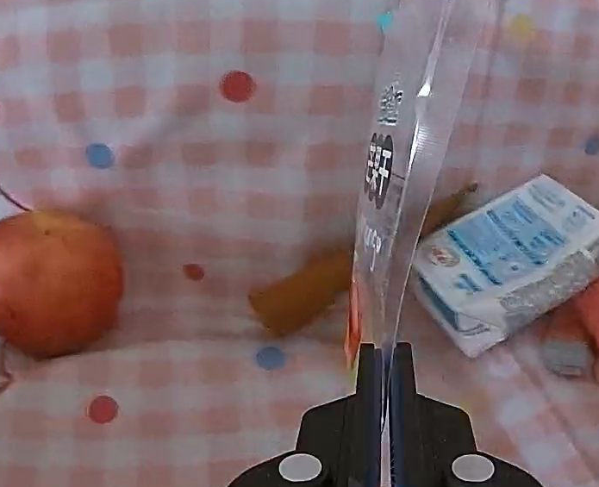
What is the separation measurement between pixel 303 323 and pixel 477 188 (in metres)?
0.13

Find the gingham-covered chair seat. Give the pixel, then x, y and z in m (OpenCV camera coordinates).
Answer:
(176, 448), at (-0.054, 0.086, 0.210)

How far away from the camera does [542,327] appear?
0.27 metres

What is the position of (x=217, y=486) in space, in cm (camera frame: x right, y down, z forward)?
(-3.5, 9.6, 19.5)

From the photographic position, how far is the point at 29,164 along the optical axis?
248 millimetres

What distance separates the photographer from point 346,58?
0.23m

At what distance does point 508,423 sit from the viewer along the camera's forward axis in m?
0.22

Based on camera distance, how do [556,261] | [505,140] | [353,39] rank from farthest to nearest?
[505,140]
[556,261]
[353,39]

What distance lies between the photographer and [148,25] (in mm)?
215

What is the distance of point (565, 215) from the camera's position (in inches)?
10.70

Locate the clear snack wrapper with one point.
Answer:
(408,152)

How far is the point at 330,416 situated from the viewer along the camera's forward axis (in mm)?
96

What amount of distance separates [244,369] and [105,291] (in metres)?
0.08

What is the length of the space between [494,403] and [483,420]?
1.1cm

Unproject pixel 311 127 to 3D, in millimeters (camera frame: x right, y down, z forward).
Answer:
(5, -54, 247)

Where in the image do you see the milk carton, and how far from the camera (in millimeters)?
[511,260], 267 millimeters

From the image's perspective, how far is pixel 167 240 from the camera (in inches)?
11.29

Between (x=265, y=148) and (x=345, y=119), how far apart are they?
41mm

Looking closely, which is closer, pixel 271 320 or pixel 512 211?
pixel 271 320

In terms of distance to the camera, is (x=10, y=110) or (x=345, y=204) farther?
(x=345, y=204)
